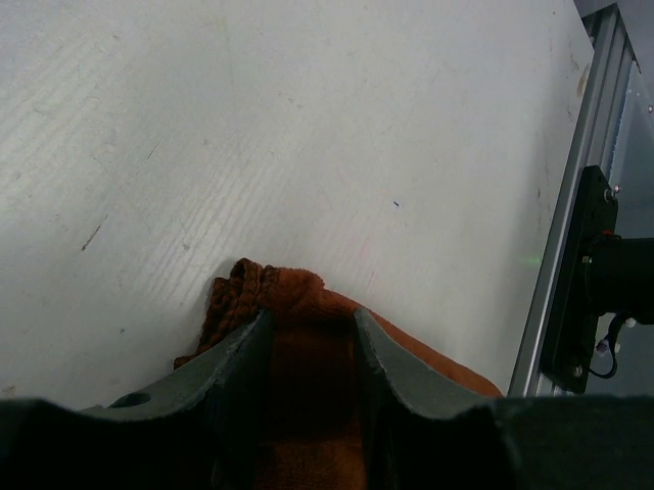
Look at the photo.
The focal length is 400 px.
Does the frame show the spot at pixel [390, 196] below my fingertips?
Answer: No.
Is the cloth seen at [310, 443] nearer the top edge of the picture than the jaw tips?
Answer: No.
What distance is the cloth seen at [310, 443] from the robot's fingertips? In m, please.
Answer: I estimate 0.06 meters.
